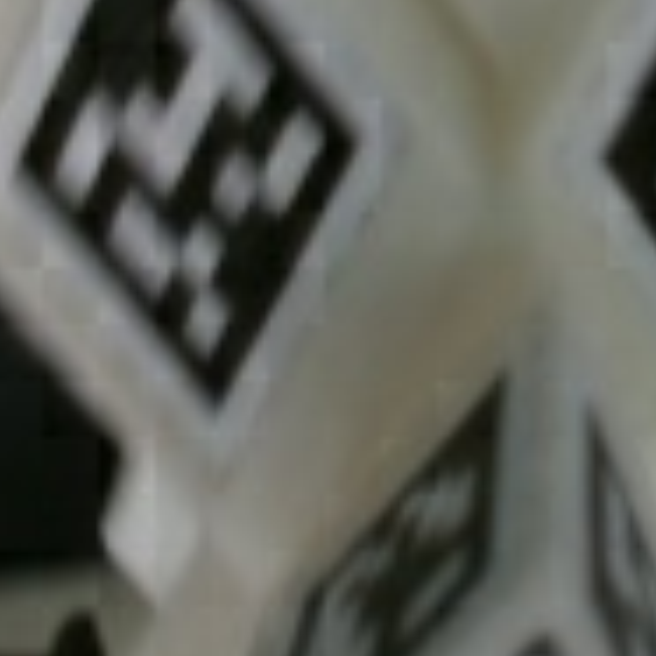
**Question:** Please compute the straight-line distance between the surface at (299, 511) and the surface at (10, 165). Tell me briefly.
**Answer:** From the surface at (299, 511) to the surface at (10, 165) it is 30 mm.

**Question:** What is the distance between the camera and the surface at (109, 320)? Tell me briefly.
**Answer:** From where the picture was taken, the surface at (109, 320) is about 101 mm away.

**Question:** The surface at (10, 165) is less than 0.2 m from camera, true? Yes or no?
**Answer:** Yes

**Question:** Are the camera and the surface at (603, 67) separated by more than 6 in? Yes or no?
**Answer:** No

